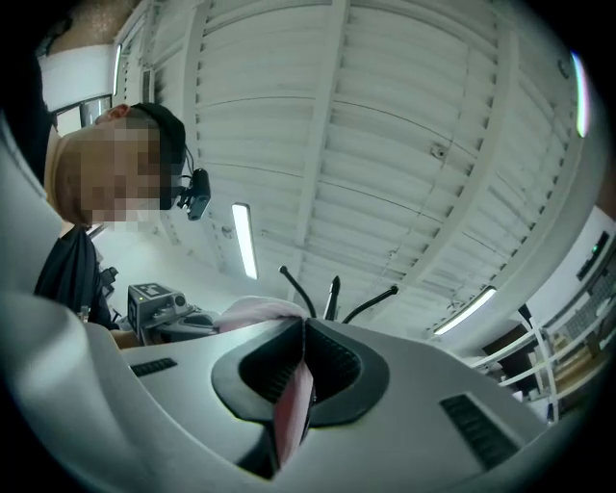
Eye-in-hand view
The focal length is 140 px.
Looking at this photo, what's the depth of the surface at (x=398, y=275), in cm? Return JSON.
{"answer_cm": 174.1}

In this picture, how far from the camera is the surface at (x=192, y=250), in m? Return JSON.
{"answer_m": 3.158}

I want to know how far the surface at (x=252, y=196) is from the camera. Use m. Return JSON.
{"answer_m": 1.733}

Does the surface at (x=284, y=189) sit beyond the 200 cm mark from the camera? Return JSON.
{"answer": false}

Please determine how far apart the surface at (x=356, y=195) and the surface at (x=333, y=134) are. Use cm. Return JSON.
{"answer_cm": 61.7}

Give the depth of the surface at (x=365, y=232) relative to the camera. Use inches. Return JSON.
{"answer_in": 61.4}

